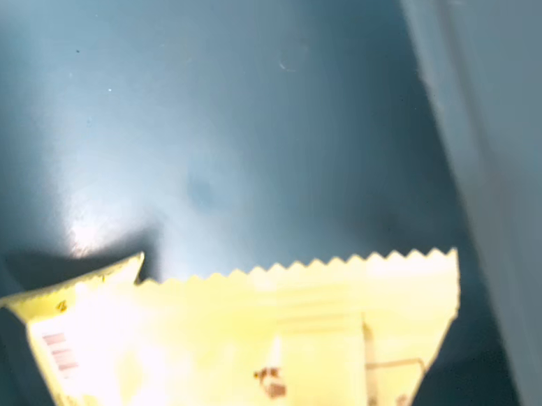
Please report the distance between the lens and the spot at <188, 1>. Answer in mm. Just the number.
160
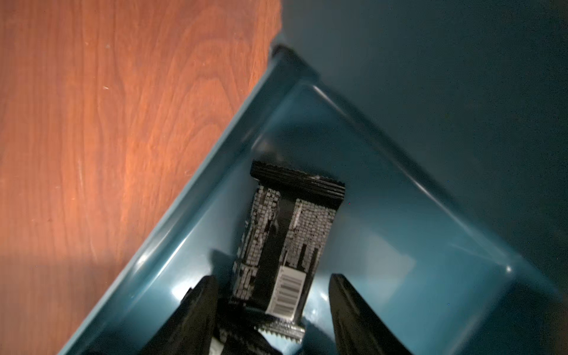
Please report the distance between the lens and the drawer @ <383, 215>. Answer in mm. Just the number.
127
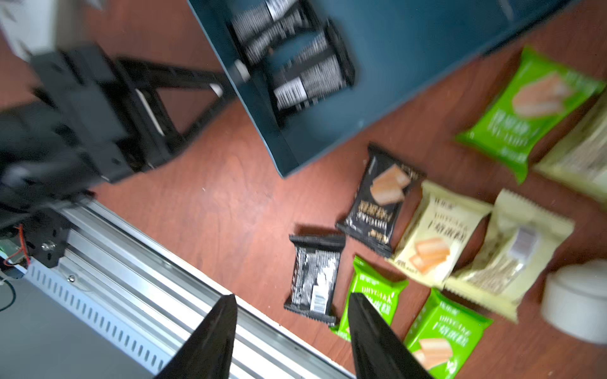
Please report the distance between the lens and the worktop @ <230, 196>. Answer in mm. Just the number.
235
